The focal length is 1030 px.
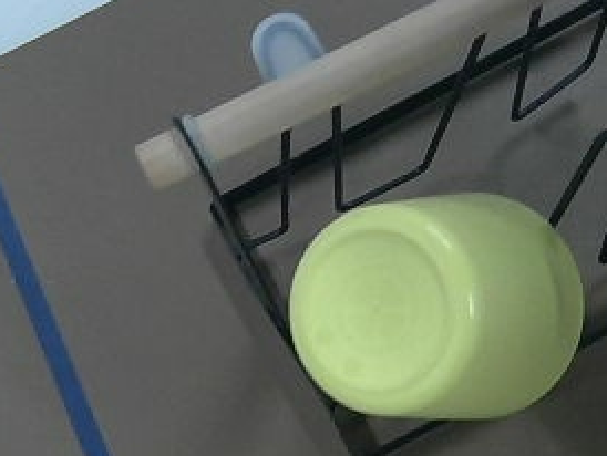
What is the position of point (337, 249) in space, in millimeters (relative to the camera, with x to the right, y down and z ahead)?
(10, 6, 297)

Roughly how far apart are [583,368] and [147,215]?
206mm

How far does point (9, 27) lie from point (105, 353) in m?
0.28

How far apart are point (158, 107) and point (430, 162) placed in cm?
13.5

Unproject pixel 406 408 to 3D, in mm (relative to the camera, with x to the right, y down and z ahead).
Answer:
(29, 51, 287)

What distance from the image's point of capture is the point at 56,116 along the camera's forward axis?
1.654 feet

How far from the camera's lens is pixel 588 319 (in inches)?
17.07

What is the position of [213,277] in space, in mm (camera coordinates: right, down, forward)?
(-40, 22, 461)

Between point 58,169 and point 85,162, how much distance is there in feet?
0.04

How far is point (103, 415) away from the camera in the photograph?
0.44 metres

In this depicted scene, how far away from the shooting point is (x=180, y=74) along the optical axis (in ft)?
1.65

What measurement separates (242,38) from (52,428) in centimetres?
20.7

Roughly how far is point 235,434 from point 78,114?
0.18 metres

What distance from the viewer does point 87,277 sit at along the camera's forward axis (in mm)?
468

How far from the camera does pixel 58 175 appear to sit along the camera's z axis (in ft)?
1.61

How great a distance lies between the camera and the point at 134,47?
51.3 centimetres

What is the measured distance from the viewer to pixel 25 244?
0.48 meters

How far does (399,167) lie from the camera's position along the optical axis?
0.47 meters
